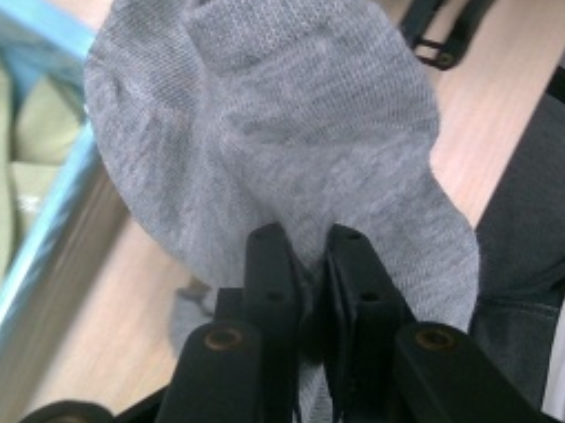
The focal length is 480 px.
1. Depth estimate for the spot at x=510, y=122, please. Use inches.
That's 11.5 inches.
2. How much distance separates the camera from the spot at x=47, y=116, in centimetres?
Roughly 22.1 centimetres from the viewpoint.
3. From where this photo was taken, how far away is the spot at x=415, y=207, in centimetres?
Looks like 12.0 centimetres.
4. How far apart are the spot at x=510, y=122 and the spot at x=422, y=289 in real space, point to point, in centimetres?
I get 21.3 centimetres.
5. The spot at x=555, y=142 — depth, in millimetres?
Around 396 millimetres.
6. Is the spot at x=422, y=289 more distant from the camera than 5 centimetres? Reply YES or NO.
YES.
